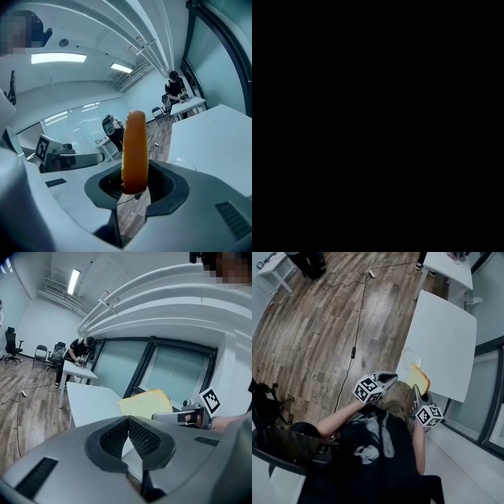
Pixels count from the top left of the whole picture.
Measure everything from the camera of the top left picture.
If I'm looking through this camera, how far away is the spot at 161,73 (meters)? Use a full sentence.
The camera is separated from the spot at 161,73 by 2.445 meters.
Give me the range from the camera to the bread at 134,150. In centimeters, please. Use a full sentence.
The depth of the bread at 134,150 is 7.0 centimeters.
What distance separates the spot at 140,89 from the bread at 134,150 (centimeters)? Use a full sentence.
The distance from the spot at 140,89 to the bread at 134,150 is 437.0 centimeters.
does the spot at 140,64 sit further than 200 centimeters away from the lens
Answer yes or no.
yes
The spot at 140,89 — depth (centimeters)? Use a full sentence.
The z-distance from the camera to the spot at 140,89 is 385.1 centimeters.
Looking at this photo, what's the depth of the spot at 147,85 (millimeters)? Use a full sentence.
The estimated depth of the spot at 147,85 from the camera is 3524 millimeters.
